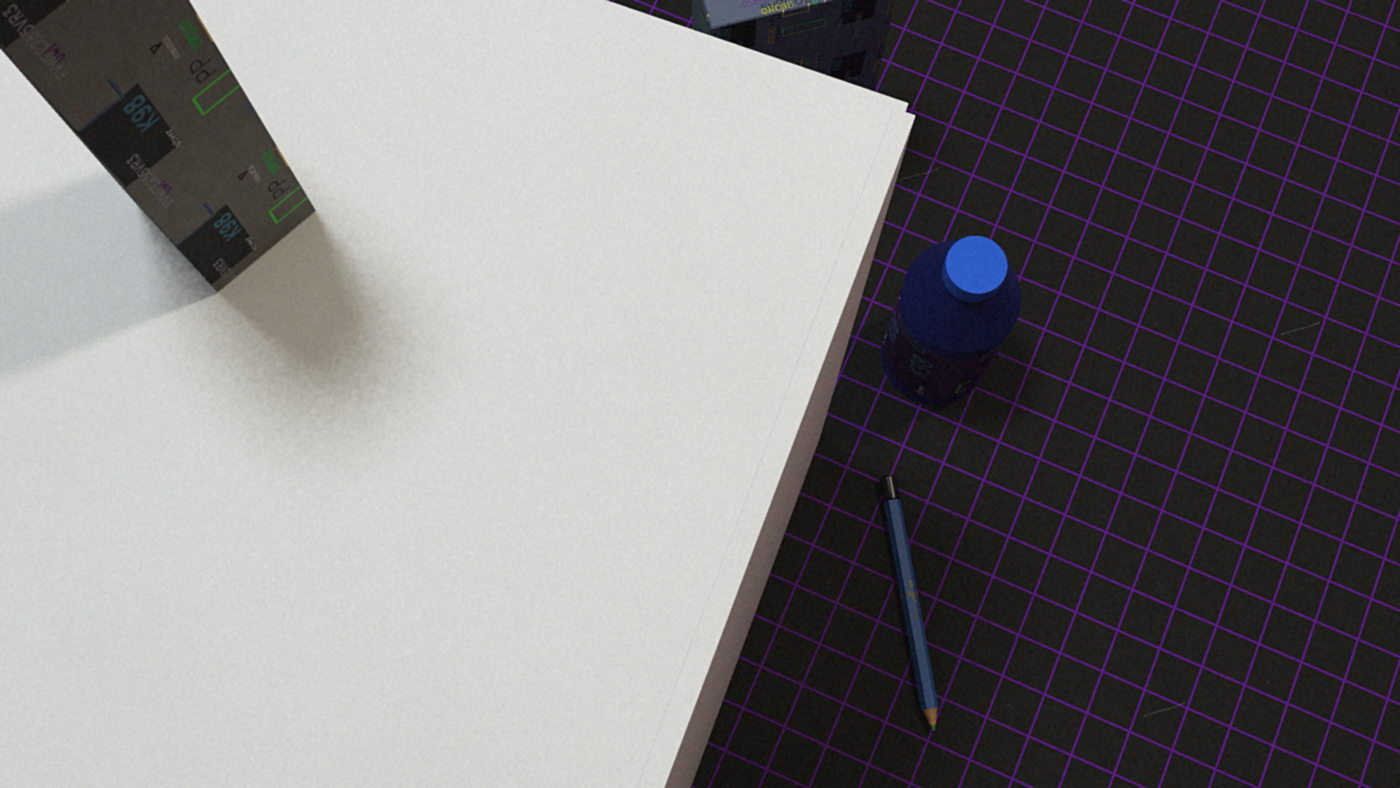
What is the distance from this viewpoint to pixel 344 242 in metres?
0.493

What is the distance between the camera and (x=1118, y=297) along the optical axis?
927 mm

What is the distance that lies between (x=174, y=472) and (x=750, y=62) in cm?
22.0

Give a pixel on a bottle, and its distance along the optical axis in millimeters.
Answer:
(950, 320), 799 millimeters

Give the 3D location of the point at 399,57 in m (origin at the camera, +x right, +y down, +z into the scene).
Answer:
(-0.097, -0.108, 0.511)

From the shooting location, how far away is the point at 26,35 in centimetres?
34.1

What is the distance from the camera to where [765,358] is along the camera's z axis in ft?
1.585

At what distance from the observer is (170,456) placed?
1.557 ft

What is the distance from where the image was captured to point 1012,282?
0.810 meters

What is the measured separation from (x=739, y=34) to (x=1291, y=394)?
0.390m

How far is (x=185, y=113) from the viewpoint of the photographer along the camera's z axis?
405 millimetres

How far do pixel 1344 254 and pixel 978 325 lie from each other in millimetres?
279

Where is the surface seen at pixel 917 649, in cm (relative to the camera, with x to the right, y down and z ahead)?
(11.8, 13.9, 86.2)

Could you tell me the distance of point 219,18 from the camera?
51.5 centimetres

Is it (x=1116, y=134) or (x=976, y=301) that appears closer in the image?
(x=976, y=301)

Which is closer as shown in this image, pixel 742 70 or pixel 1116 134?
pixel 742 70

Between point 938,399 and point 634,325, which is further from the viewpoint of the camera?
point 938,399

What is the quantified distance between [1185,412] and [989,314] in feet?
0.591
